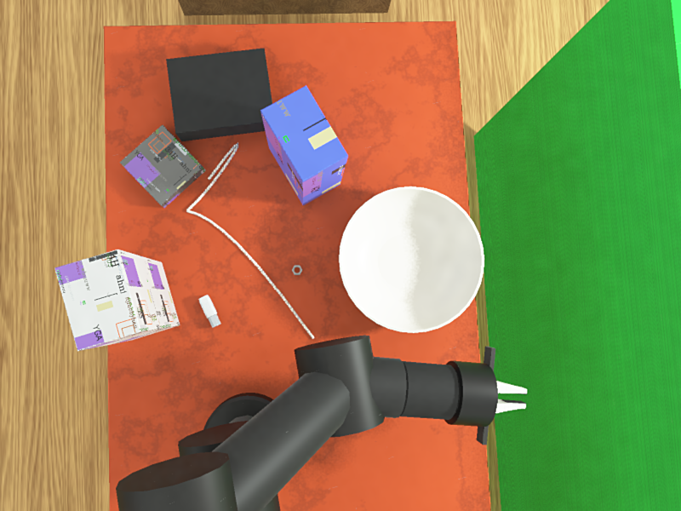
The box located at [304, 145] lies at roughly 62 centimetres from the camera.
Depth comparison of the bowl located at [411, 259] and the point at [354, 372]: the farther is the bowl located at [411, 259].
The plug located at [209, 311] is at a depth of 73 centimetres.
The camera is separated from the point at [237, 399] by 71 centimetres.
